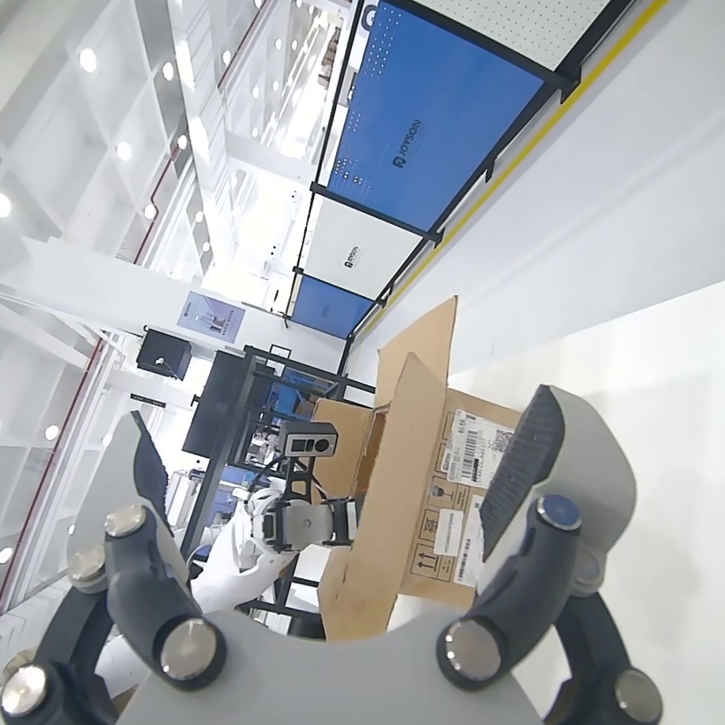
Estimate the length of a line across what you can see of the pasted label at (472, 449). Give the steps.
Real span: about 7.8 cm
Endpoints: (459, 483), (485, 418)
Apparent span = sqrt((485 - 459)^2 + (483 - 418)^2) = 70 px
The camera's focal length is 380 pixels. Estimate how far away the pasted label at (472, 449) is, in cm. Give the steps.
Depth = focal length * real span / apparent span = 380 * 7.8 / 70 = 42.3 cm
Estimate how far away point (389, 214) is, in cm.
320.2
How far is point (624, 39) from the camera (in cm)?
158.0
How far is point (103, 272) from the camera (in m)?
3.894
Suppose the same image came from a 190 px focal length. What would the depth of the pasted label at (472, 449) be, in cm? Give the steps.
Depth = focal length * real span / apparent span = 190 * 7.8 / 70 = 21.2 cm
